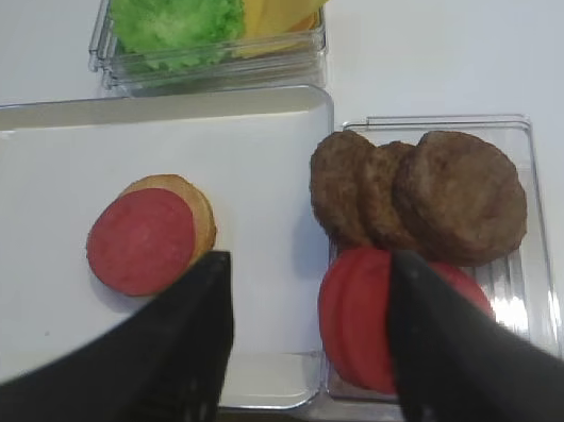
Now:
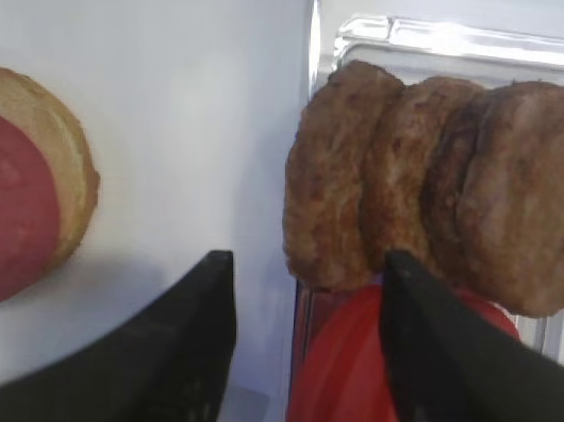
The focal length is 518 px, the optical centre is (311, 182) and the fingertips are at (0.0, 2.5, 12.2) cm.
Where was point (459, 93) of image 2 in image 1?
[408, 146]
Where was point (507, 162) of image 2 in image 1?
[426, 156]
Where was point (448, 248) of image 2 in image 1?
[409, 214]
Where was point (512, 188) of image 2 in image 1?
[433, 170]
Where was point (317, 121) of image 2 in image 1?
[325, 151]
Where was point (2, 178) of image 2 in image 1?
[168, 220]
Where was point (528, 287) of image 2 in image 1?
[456, 222]
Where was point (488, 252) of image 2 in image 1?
[424, 198]
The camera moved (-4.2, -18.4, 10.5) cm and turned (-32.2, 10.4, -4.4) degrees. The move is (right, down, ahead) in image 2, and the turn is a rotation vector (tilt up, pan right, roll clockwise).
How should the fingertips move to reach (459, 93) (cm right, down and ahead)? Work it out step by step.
Same point in image 1: (408, 146)
Lens distortion: small
Corrected for the turn = (408, 146) rotated by (32.2, -10.4, 4.4) degrees = (337, -186)
Parallax in y = -186 - 93 = -279 px
Pixels from centre = -186 - 182 = -368 px
Depth = (focal length * move down - pixels from centre * move ahead) / parallax = (518 * (-18.4) - (-368) * 10.5) / (-279) = (-9531.2 - (-3864)) / (-279) = -5667.2 / (-279) = 20.3 cm
Right of the camera = (x - centre x) * depth / focal length = (459 - 311) * 20.3 / 518 = 5.8 cm
Down from the camera = (y - centre y) * depth / focal length = (93 - 182) * 20.3 / 518 = -3.5 cm
From the fingertips = (right, down, depth) - fingertips = (5.8, -3.5, 20.3) - (0.0, 2.5, 12.2) = (5.8, -6.0, 8.1) cm
Between the fingers? no
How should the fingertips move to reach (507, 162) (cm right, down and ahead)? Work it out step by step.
Same point in image 1: (426, 156)
Lens distortion: small
Corrected for the turn = (426, 156) rotated by (32.2, -10.4, 4.4) degrees = (356, -169)
Parallax in y = -169 - 162 = -331 px
Pixels from centre = -169 - 182 = -351 px
Depth = (focal length * move down - pixels from centre * move ahead) / parallax = (518 * (-18.4) - (-351) * 10.5) / (-331) = (-9531.2 - (-3685.5)) / (-331) = -5845.7 / (-331) = 17.7 cm
Right of the camera = (x - centre x) * depth / focal length = (507 - 311) * 17.7 / 518 = 6.7 cm
Down from the camera = (y - centre y) * depth / focal length = (162 - 182) * 17.7 / 518 = -0.7 cm
From the fingertips = (right, down, depth) - fingertips = (6.7, -0.7, 17.7) - (0.0, 2.5, 12.2) = (6.7, -3.2, 5.5) cm
Between the fingers? no
